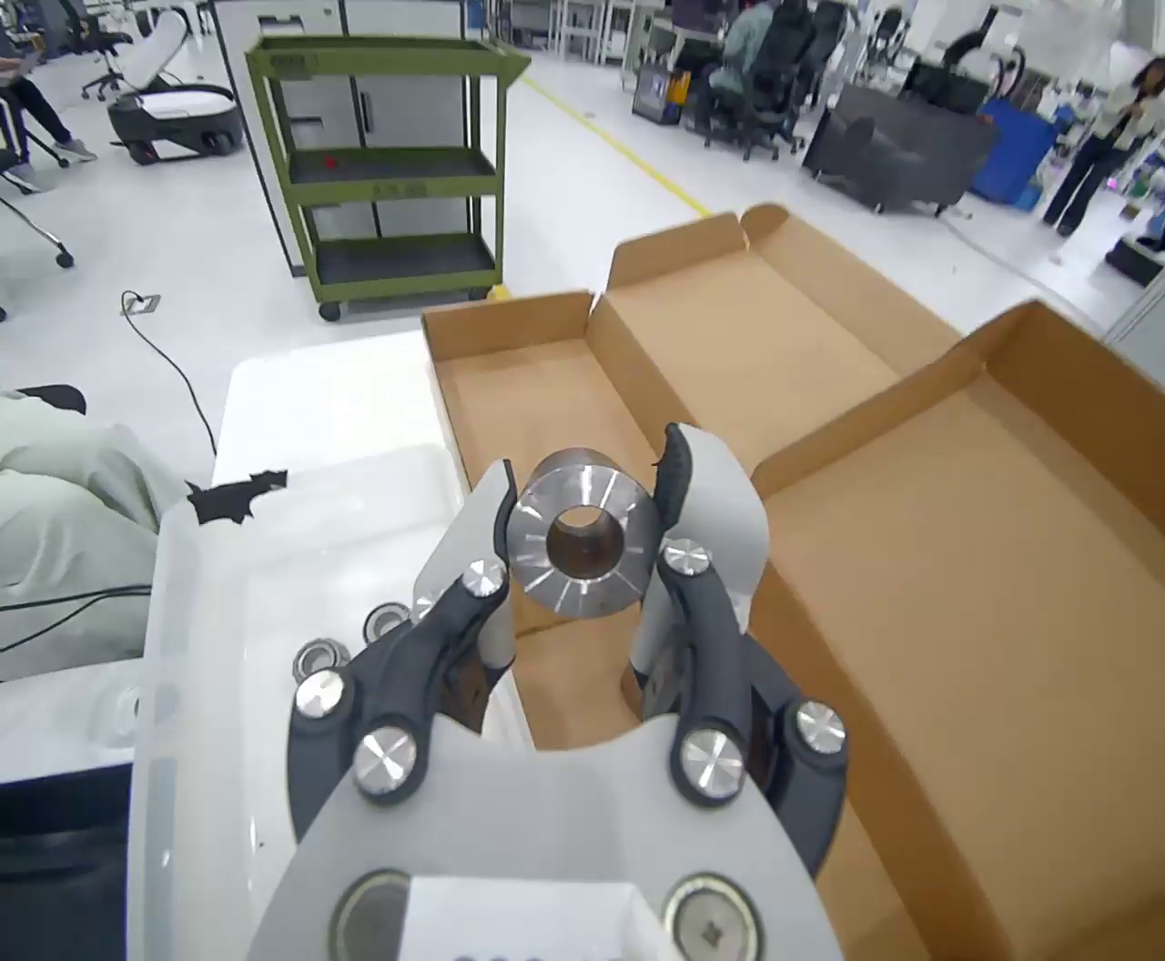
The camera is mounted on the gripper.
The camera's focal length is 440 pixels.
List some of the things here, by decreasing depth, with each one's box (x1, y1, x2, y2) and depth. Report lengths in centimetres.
1. black office chair: [704, 0, 815, 161]; 282.9 cm
2. black office chair: [866, 6, 909, 66]; 259.3 cm
3. black office chair: [799, 0, 854, 107]; 246.4 cm
4. white wheeled robot: [108, 10, 243, 166]; 216.2 cm
5. green utility cart: [247, 35, 530, 321]; 145.2 cm
6. grey metal cabinet: [214, 0, 471, 275]; 135.8 cm
7. small metal bearing: [363, 602, 410, 645]; 33.5 cm
8. small metal bearing: [292, 638, 350, 683]; 31.8 cm
9. cardboard box: [425, 207, 1165, 961]; 25.9 cm

